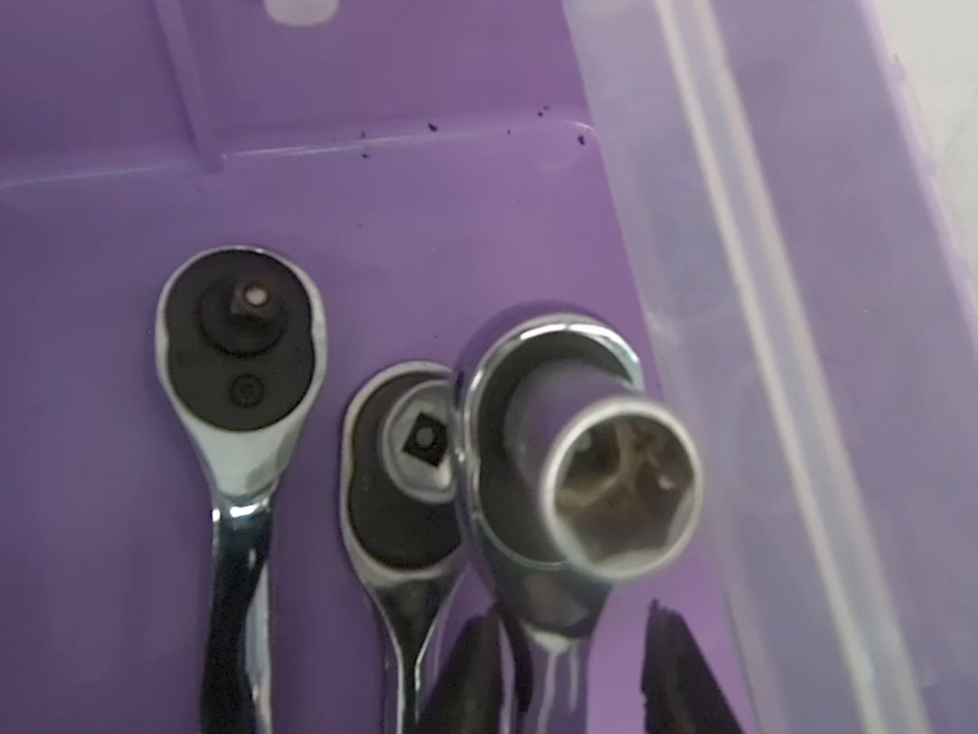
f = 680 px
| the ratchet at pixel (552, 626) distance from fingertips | 0.9 cm |
